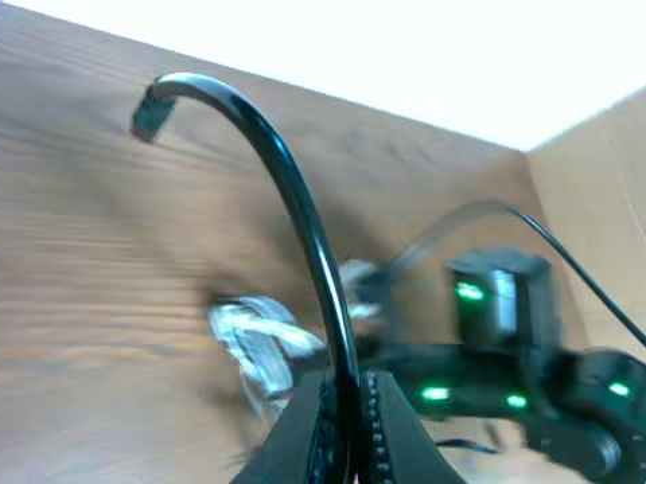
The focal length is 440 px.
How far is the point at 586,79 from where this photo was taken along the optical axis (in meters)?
0.76

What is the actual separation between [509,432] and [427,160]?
0.45 m

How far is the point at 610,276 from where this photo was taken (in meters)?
0.84

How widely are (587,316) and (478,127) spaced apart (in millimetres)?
458

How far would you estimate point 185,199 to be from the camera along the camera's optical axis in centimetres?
46.7

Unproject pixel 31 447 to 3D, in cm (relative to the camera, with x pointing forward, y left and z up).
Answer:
(33.2, 21.3, -15.1)

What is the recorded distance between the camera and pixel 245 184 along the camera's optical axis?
0.52 meters

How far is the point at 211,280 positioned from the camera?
17.90 inches

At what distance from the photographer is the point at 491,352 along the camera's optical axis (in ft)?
0.99

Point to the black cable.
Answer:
(300, 214)

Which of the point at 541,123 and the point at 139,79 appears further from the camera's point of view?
the point at 541,123

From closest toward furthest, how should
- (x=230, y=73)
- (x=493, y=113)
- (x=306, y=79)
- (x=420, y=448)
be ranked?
(x=420, y=448) < (x=230, y=73) < (x=306, y=79) < (x=493, y=113)

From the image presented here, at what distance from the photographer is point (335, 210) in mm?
586

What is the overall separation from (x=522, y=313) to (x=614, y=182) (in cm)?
73.8

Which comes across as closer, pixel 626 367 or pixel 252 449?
pixel 626 367

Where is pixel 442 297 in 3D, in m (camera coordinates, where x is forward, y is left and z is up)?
(0.650, -0.180, -0.084)

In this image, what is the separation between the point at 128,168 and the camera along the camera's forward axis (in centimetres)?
44.5

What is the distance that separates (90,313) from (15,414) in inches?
3.44
